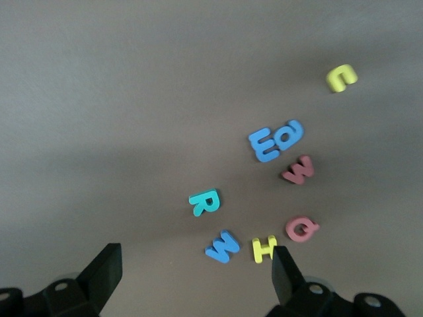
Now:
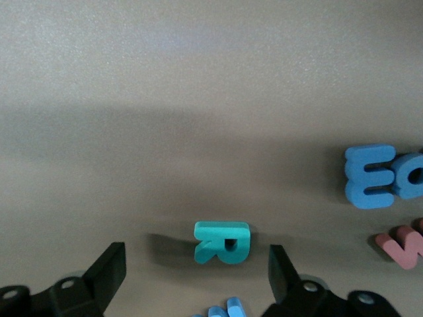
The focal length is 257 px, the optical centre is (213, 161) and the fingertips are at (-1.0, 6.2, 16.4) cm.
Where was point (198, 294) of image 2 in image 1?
[204, 234]
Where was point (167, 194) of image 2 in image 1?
[168, 187]
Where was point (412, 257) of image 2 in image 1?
[300, 177]
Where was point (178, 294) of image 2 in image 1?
[193, 237]
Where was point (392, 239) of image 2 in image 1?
[287, 171]
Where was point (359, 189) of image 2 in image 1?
[261, 153]
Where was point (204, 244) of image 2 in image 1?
[197, 206]
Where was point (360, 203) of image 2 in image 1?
[263, 159]
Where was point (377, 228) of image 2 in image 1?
[280, 169]
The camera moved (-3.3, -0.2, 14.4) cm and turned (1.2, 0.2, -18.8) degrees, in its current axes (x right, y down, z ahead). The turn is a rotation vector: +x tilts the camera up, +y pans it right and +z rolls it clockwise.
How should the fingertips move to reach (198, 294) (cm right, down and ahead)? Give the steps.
Match in image 1: (204, 234)
Lens distortion: small
Corrected for the turn = (204, 234) rotated by (-1.2, -0.2, 18.8) degrees = (179, 233)
Shift in y = 233 − 294 = -61 px
Pixels from centre = 233 − 161 = 72 px
Depth = (focal length × move down − pixels from centre × move ahead) / shift = (257 × (-0.2) − 72 × 14.4) / (-61) = (-51.4 − 1036.8) / (-61) = -1088.2 / (-61) = 17.8 cm
Right of the camera = (x − centre x) × depth / focal length = (198 − 213) × 17.8 / 257 = -1.0 cm
Down from the camera = (y − centre y) × depth / focal length = (294 − 161) × 17.8 / 257 = 9.2 cm
From the fingertips = (right, down, depth) − fingertips = (-1.0, 9.2, 17.8) − (-1.0, 6.2, 16.4) = (0.0, 3.0, 1.4) cm
Is that point where the fingertips would close? no
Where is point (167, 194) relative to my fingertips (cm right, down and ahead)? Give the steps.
Match in image 1: (168, 187)
Lens distortion: small
Corrected for the turn = (168, 187) rotated by (-1.2, -0.2, 18.8) degrees = (160, 176)
Shift in y = 176 − 194 = -18 px
Pixels from centre = 176 − 161 = 15 px
Depth = (focal length × move down − pixels from centre × move ahead) / shift = (257 × (-0.2) − 15 × 14.4) / (-18) = (-51.4 − 216) / (-18) = -267.4 / (-18) = 14.9 cm
Right of the camera = (x − centre x) × depth / focal length = (167 − 213) × 14.9 / 257 = -2.7 cm
Down from the camera = (y − centre y) × depth / focal length = (194 − 161) × 14.9 / 257 = 1.9 cm
From the fingertips = (right, down, depth) − fingertips = (-2.7, 1.9, 14.9) − (-1.0, 6.2, 16.4) = (-1.7, -4.3, -1.5) cm
Is that point where the fingertips would close? no
